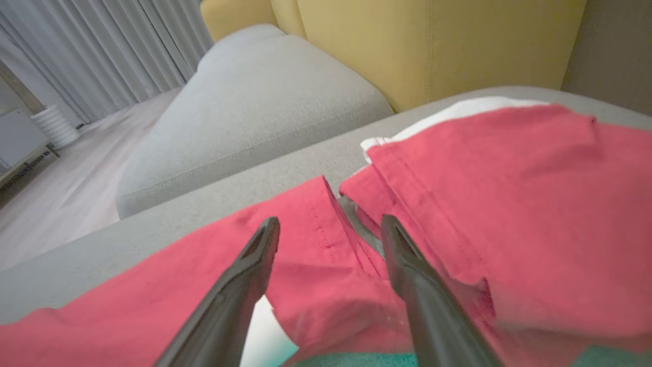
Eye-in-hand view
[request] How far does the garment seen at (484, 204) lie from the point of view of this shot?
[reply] Somewhere near 11.8 cm.
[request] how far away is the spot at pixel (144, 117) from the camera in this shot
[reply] About 232.8 cm from the camera.
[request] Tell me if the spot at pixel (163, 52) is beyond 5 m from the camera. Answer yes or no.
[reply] no
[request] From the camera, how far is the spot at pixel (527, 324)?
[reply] Around 8.1 cm.
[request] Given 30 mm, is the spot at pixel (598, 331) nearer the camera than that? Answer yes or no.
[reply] no
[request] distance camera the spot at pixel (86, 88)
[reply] That's 276.2 cm.
